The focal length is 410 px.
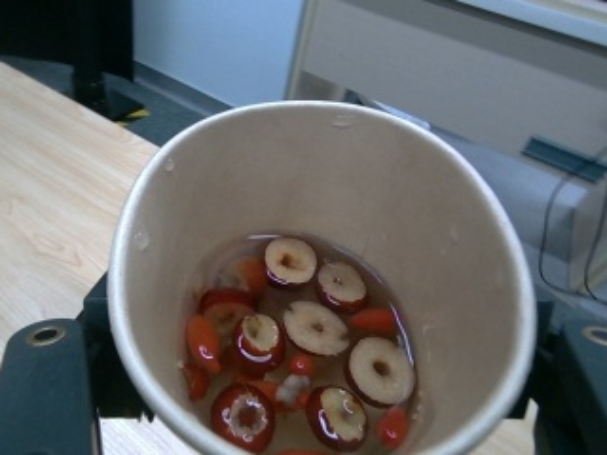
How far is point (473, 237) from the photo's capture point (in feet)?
0.29

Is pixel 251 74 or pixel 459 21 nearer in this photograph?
pixel 459 21

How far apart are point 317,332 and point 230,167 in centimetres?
4.8

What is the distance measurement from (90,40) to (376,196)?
1.63 meters

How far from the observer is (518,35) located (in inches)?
43.82

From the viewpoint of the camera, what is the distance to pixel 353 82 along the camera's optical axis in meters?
1.40

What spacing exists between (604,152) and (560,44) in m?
0.31

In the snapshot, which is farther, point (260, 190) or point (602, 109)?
point (602, 109)

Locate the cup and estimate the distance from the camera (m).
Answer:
(431,236), 0.100 m

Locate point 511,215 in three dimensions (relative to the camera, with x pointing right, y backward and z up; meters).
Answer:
(0.777, -1.634, 0.047)

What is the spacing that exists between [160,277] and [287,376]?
3.7 cm

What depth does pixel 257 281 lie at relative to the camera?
117 mm

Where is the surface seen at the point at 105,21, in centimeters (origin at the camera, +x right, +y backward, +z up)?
(-70.3, -139.2, 73.2)

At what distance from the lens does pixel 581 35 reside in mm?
1040

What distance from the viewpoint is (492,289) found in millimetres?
82

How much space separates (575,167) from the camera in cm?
121.8

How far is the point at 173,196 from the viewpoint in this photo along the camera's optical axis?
8.9cm

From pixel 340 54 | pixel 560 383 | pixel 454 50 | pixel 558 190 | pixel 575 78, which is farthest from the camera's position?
pixel 558 190
